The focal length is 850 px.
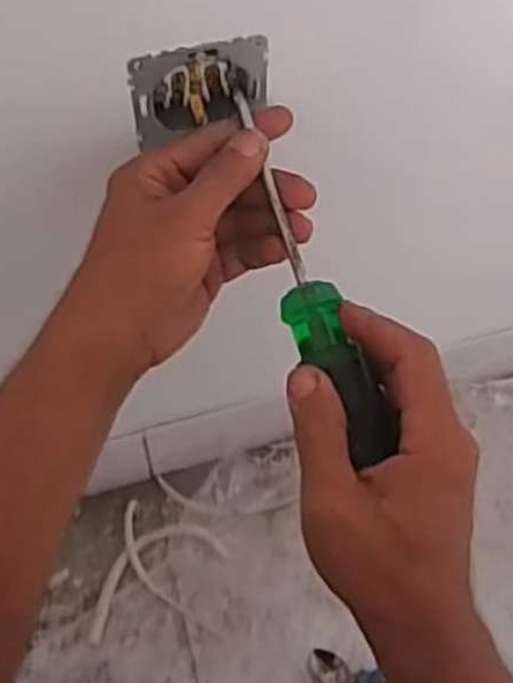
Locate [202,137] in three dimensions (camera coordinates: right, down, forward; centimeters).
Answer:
(-2.8, -10.4, 42.1)

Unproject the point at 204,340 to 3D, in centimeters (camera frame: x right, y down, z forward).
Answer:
(-4.8, -0.3, 80.8)

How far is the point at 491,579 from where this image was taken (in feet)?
2.59

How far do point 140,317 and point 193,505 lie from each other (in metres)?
0.43

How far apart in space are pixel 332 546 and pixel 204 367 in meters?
0.46

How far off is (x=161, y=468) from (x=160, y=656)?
155mm

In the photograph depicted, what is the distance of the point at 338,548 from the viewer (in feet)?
1.16

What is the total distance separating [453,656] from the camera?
34.8cm

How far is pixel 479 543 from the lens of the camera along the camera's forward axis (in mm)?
810

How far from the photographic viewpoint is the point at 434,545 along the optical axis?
1.138ft

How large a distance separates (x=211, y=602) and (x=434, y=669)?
1.444 feet

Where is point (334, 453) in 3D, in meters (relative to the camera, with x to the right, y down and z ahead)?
(0.033, 0.045, 0.366)

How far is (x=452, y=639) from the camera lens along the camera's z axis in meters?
0.35

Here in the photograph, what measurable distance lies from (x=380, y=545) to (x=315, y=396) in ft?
0.22

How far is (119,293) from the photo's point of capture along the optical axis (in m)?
0.38

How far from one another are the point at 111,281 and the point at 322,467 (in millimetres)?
122

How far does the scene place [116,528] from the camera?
79.6 centimetres

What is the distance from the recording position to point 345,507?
0.35 m
